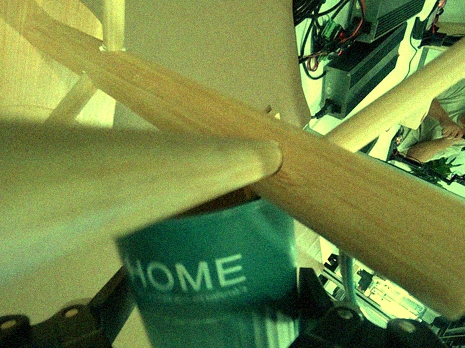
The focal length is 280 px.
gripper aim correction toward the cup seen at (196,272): left by 0.003 m, then up by 0.036 m
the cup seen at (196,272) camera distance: 0.096 m
